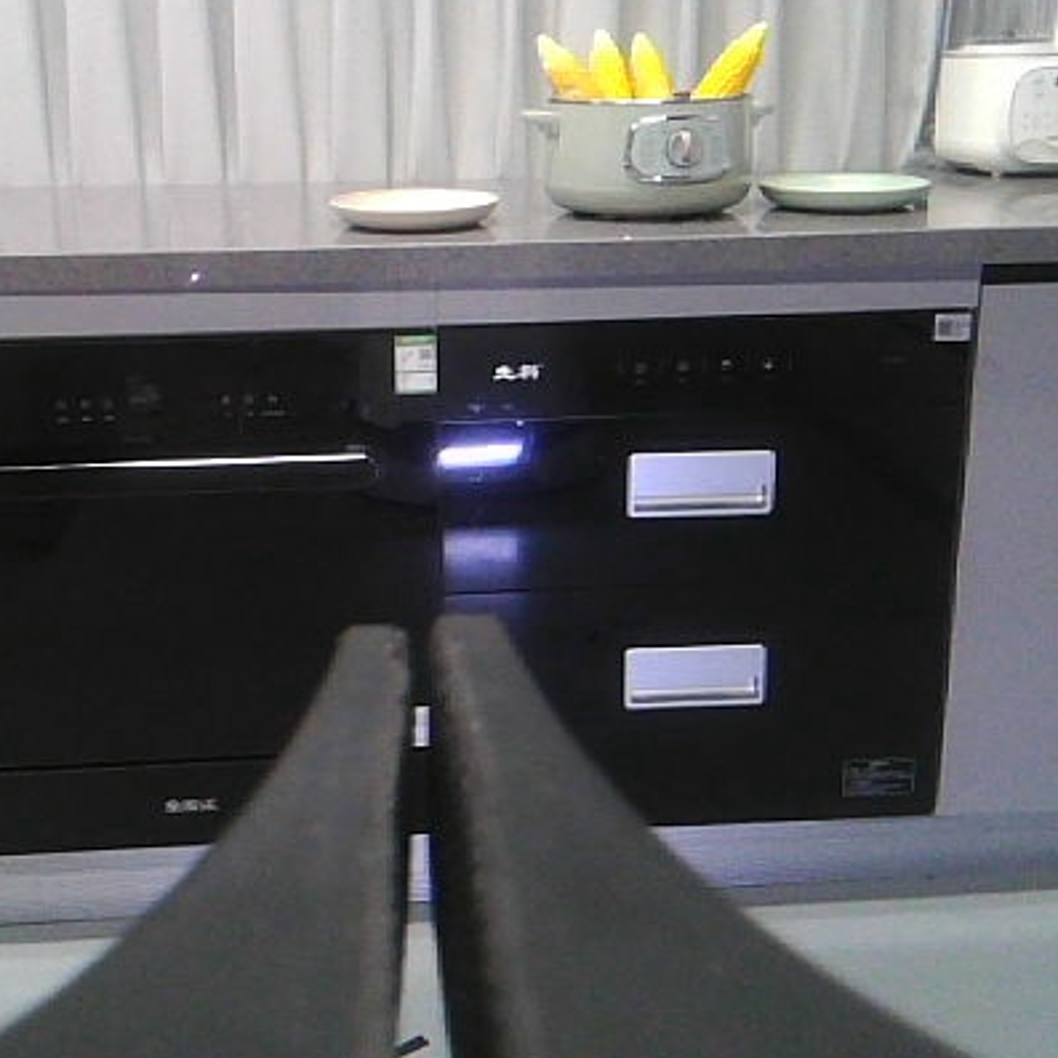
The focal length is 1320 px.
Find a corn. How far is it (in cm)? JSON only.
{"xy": [731, 73], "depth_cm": 152.9}
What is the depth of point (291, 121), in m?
1.967
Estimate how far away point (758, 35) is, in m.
1.535
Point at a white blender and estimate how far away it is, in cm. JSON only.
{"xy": [1022, 81], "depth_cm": 178.0}
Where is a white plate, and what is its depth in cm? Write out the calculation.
Location: (419, 206)
Opposite edges: (334, 209), (491, 209)
Size in the image = 491 - 334 = 157 px
Actual size ≈ 17.6 cm
Distance from the camera = focal length · actual size / size in the image = 1320 · 17.6 / 157 = 148.0 cm
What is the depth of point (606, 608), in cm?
150.1
